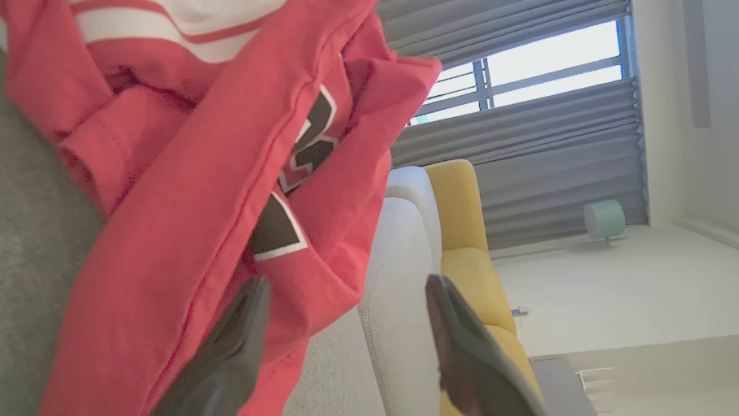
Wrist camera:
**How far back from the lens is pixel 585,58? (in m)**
3.498 m from the camera.

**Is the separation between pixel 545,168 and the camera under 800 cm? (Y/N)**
Y

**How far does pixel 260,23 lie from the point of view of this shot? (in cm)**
It's 14.3 cm away.

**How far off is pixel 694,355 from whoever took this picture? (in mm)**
1746 mm.

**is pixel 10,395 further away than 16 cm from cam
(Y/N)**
N

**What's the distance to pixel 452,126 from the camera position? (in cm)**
360.2 cm, roughly.

